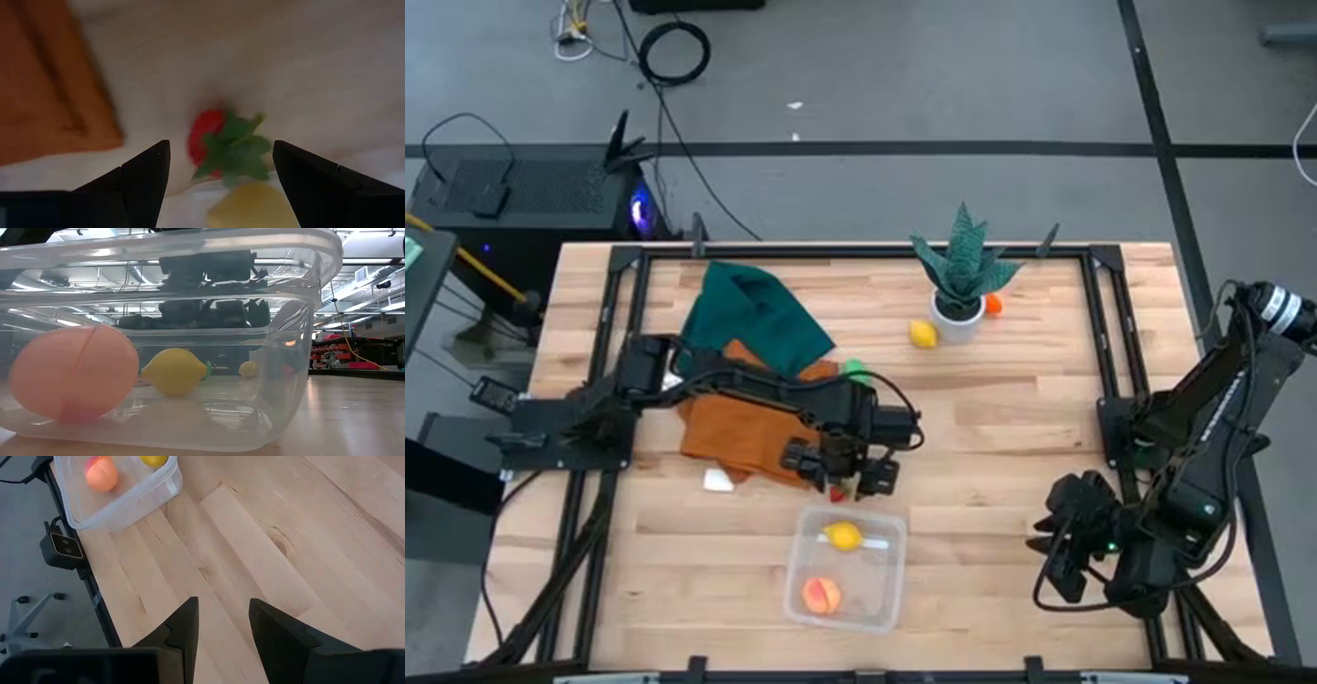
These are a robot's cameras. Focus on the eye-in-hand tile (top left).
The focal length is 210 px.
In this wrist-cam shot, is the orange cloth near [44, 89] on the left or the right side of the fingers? Left.
